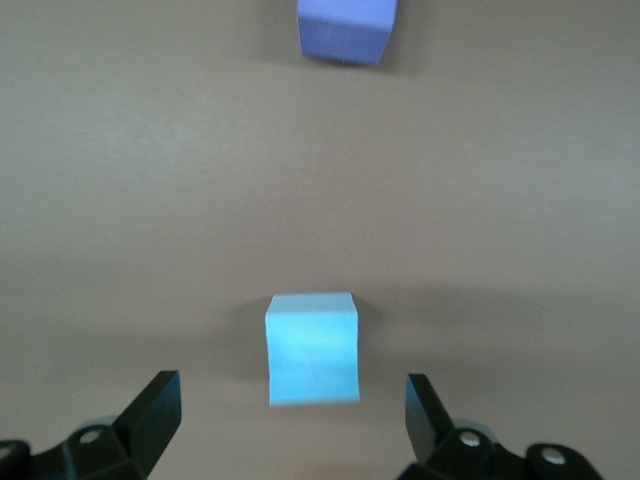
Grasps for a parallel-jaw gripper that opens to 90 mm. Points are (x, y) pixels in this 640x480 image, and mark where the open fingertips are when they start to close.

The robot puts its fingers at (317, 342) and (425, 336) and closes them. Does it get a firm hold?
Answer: No

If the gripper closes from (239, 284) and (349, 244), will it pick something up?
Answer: No

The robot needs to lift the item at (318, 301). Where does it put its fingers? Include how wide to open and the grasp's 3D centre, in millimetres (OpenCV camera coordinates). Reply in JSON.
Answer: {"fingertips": [[257, 344], [367, 340]], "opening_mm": 80, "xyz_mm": [-7, 73, 281]}

